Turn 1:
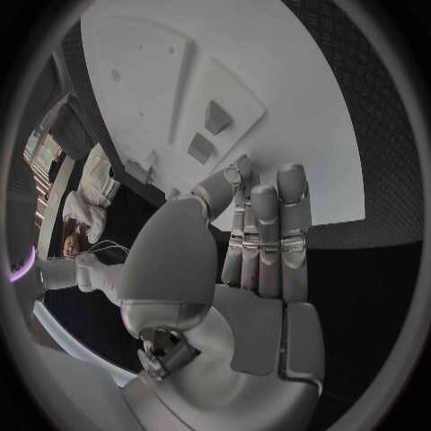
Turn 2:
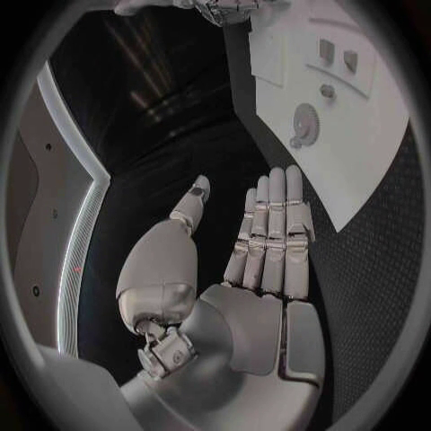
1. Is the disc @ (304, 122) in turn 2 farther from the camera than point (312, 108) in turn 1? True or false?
true
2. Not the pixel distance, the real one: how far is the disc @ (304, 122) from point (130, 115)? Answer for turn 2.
65.7 in
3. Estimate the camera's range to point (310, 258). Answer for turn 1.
8.6 in
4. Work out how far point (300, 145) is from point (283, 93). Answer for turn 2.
4.1 in
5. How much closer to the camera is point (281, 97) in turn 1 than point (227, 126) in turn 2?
51.3 in
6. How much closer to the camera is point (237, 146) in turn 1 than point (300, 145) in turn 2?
3.2 in
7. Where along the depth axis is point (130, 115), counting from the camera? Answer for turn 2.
40.7 in
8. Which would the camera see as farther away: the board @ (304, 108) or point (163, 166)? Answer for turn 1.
point (163, 166)
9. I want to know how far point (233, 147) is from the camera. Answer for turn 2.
46.0 in
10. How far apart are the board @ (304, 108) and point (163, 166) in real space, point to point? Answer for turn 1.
8.5 in
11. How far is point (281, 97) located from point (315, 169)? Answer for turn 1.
2.5 in
